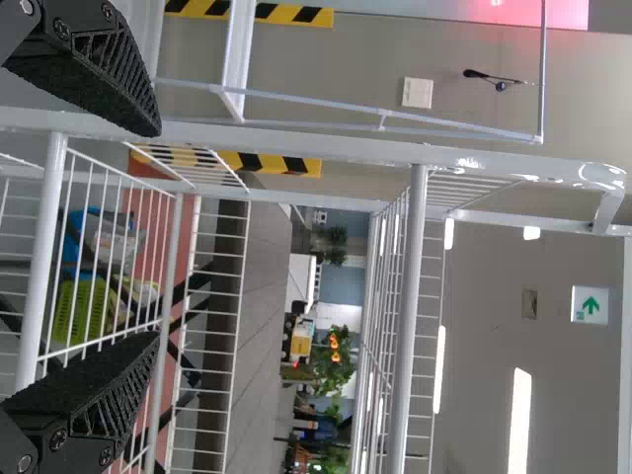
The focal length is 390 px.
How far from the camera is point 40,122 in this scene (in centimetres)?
28.5

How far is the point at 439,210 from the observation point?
53.0 cm

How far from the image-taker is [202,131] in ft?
0.928

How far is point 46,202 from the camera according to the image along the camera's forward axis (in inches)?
11.31
